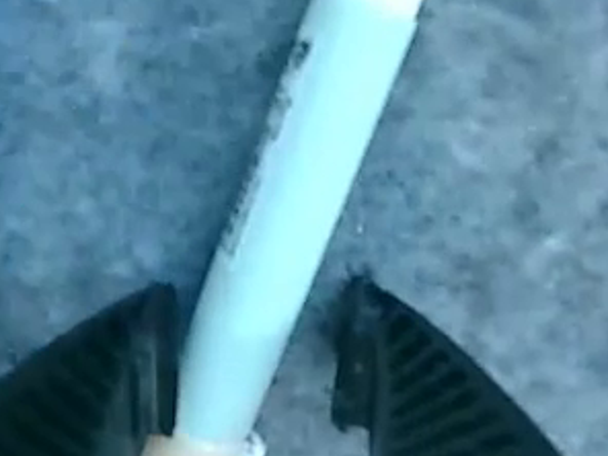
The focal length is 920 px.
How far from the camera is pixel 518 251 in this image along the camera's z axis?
0.12 m

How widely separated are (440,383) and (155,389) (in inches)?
1.31

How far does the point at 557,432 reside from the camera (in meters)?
0.13

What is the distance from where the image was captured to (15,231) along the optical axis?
0.12 metres

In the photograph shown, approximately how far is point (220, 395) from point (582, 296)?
1.87 inches

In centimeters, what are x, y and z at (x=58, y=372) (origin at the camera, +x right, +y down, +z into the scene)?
(-2.7, 1.6, 10.4)

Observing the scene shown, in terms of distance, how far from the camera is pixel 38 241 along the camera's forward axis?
0.12 metres

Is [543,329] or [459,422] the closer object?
[459,422]

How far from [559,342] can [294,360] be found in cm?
3.4

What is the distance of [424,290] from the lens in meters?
0.12

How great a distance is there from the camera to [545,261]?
120 millimetres

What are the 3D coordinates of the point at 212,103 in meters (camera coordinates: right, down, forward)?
(-0.011, -0.015, 0.112)

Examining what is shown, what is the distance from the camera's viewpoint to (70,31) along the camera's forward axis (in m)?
0.11

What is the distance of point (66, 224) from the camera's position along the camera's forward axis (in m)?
0.12

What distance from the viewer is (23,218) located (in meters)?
0.12

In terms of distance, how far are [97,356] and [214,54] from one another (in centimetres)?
3.8

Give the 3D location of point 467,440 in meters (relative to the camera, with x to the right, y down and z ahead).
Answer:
(0.016, 0.021, 0.098)

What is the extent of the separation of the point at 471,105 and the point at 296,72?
0.02m
